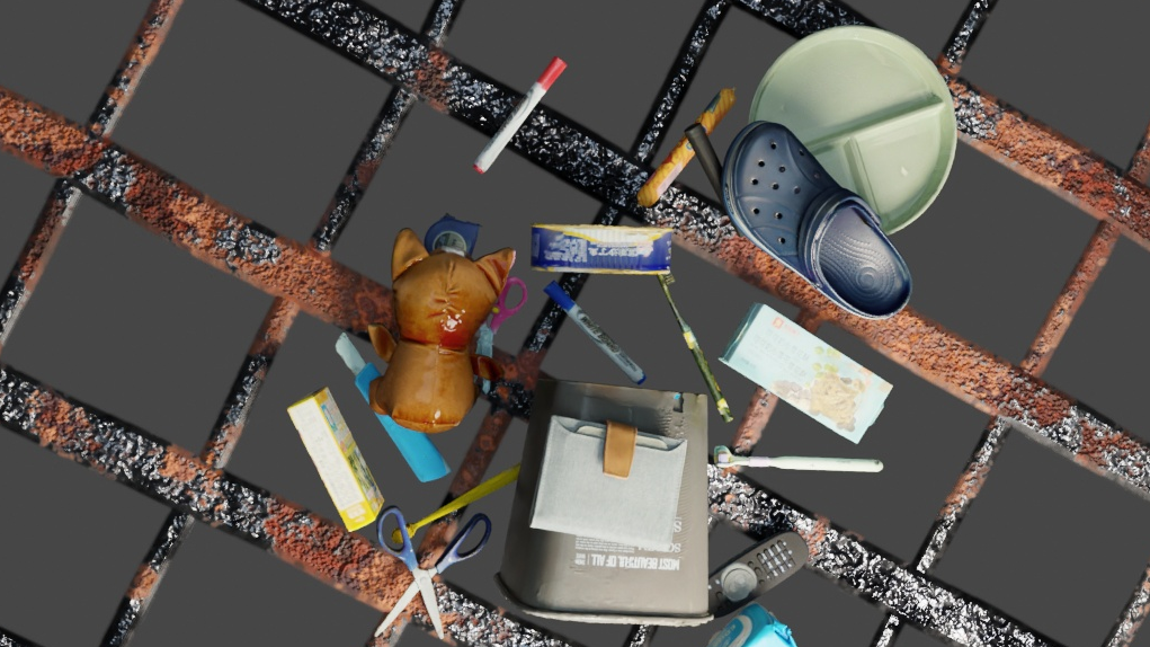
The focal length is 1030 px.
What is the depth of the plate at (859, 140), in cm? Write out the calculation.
Edge pixels: (779, 56), (942, 189)
Real size parallel to the image plane ≈ 22.7 cm
Size in pixels = √((942 - 779)² + (189 - 56)²) = 210 px
Depth = focal length × real size / size in pixels = 1030 × 22.7 / 210 = 111.3 cm
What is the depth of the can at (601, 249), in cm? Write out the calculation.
Edge pixels: (530, 247), (671, 250)
Real size parallel to the image plane ≈ 14.6 cm
Size in pixels = √((671 - 530)² + (250 - 247)²) = 141 px
Depth = focal length × real size / size in pixels = 1030 × 14.6 / 141 = 106.7 cm
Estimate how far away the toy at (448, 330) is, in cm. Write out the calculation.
Edge pixels: (409, 228), (411, 430)
Real size parallel to the image plane ≈ 20.3 cm
Size in pixels = √((411 - 409)² + (430 - 228)²) = 202 px
Depth = focal length × real size / size in pixels = 1030 × 20.3 / 202 = 103.5 cm
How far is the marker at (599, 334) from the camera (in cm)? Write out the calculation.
Edge pixels: (547, 284), (643, 382)
Real size parallel to the image plane ≈ 14.6 cm
Size in pixels = √((643 - 547)² + (382 - 284)²) = 137 px
Depth = focal length × real size / size in pixels = 1030 × 14.6 / 137 = 109.8 cm
